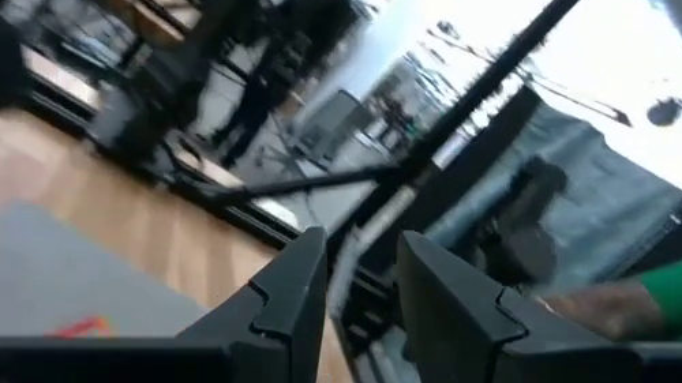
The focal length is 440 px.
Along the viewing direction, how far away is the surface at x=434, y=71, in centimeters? 409.6 centimeters.
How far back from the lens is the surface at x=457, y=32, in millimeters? 4072 millimeters.
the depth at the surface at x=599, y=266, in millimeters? 2138 millimeters.
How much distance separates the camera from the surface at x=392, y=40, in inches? 171.1 inches.
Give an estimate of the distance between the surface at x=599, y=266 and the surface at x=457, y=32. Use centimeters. 267.4 centimeters.
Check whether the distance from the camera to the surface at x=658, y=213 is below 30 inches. No.
